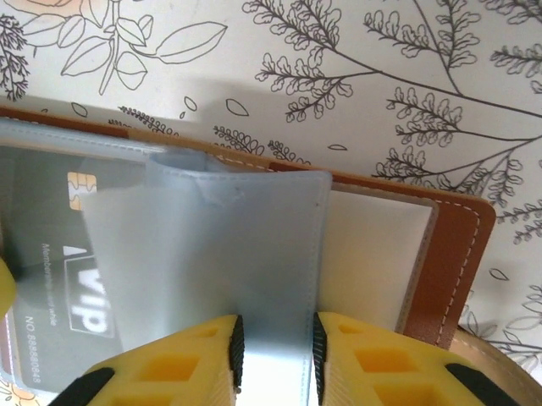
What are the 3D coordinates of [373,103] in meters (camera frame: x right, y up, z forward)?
(0.026, 0.025, 0.085)

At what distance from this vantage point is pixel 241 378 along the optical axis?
92mm

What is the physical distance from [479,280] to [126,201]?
10.1 cm

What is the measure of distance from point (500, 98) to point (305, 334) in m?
0.078

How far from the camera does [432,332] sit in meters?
0.092

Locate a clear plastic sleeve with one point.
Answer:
[238, 238]

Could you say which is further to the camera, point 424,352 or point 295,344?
point 295,344

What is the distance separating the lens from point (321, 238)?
0.272 feet

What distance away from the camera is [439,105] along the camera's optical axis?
82mm

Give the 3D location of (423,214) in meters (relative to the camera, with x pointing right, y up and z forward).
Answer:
(0.037, -0.003, 0.081)

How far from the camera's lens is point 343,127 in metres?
0.087

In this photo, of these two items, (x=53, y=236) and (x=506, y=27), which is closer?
(x=506, y=27)

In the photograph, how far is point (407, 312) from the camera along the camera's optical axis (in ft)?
0.294

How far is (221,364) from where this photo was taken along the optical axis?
64mm

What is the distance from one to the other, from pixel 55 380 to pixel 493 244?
147 millimetres

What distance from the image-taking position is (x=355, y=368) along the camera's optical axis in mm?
61

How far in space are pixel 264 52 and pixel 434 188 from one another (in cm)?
5.7
